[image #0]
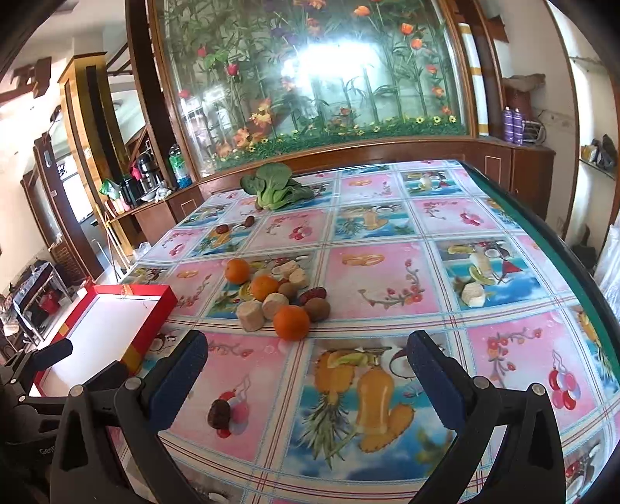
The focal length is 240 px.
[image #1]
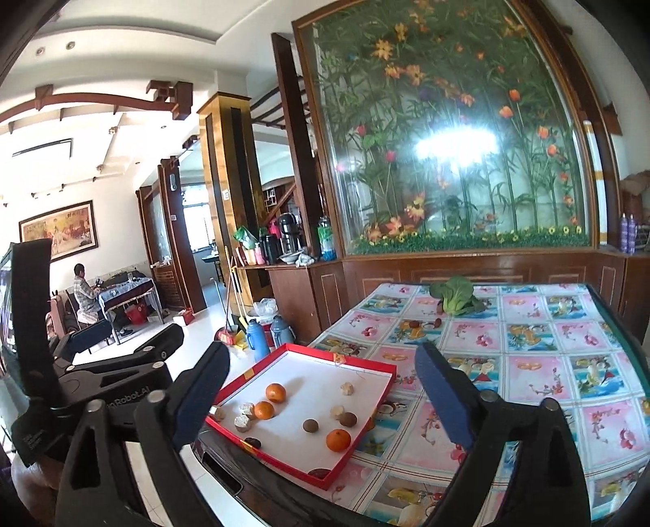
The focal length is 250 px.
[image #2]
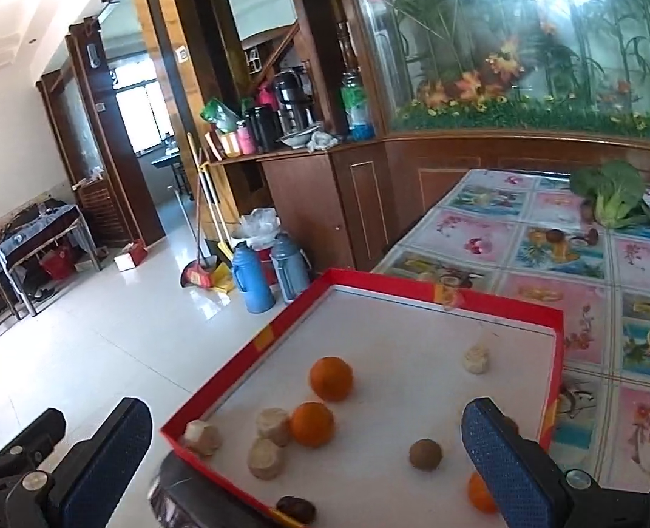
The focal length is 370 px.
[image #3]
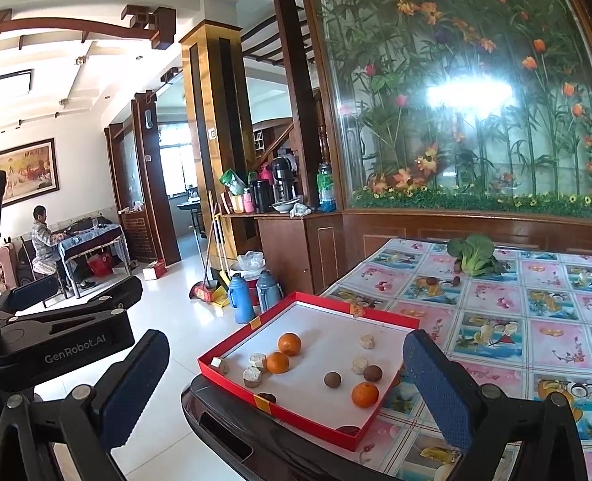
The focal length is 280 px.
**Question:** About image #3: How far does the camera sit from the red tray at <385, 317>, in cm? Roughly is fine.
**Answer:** Around 47 centimeters.

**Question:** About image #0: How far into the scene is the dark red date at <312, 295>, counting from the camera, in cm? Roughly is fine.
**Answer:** Close to 25 centimeters.

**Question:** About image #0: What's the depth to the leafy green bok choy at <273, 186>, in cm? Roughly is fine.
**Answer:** About 49 centimeters.

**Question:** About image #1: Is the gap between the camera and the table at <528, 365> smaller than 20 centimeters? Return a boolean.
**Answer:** False

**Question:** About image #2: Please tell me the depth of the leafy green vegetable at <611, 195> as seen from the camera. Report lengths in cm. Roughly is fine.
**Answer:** I'd say 43 centimeters.

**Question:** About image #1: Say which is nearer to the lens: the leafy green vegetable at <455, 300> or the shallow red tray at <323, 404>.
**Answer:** The shallow red tray is closest.

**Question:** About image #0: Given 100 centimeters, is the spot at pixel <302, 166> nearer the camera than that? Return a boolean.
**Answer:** False

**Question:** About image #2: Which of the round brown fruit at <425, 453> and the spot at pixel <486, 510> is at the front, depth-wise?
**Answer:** The spot at pixel <486, 510> is the nearer one.

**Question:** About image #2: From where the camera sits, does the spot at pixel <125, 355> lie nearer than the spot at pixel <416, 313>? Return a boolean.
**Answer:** False

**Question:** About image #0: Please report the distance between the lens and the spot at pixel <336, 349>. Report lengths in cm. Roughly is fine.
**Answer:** Approximately 20 centimeters.

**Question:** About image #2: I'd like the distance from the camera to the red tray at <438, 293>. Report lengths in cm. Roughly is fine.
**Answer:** Close to 36 centimeters.

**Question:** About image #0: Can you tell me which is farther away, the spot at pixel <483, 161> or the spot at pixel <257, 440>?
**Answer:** The spot at pixel <483, 161> is further away.

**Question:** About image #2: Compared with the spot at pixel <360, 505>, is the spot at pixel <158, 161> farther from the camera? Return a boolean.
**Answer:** True

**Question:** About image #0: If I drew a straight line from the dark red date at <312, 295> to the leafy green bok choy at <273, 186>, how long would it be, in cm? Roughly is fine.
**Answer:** It comes to 32 centimeters.

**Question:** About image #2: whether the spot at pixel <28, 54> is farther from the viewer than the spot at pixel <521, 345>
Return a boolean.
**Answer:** True

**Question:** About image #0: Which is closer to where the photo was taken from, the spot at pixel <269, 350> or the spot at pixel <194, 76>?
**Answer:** The spot at pixel <269, 350> is closest.

